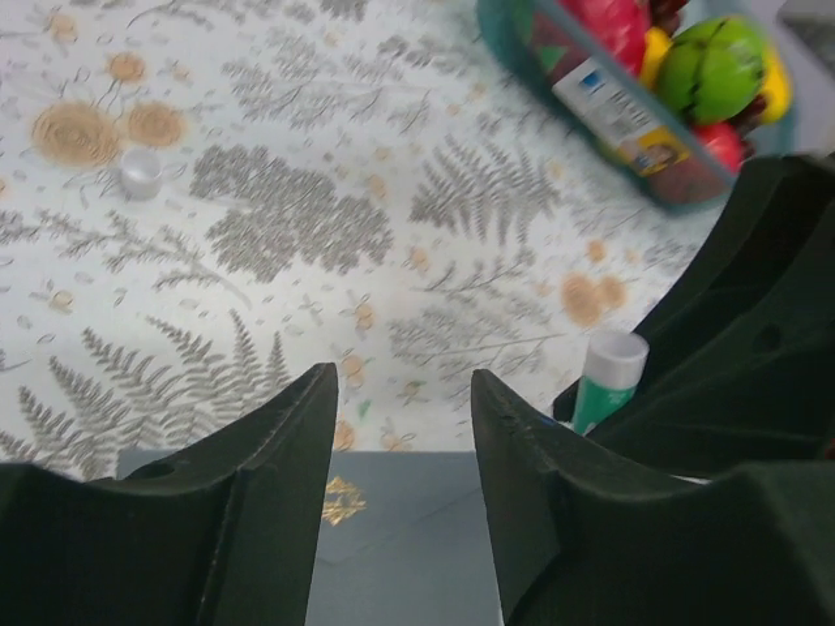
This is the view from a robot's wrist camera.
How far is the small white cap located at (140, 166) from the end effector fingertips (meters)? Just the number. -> 0.209
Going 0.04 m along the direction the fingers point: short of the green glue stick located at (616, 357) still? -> no
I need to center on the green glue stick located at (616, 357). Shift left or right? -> right
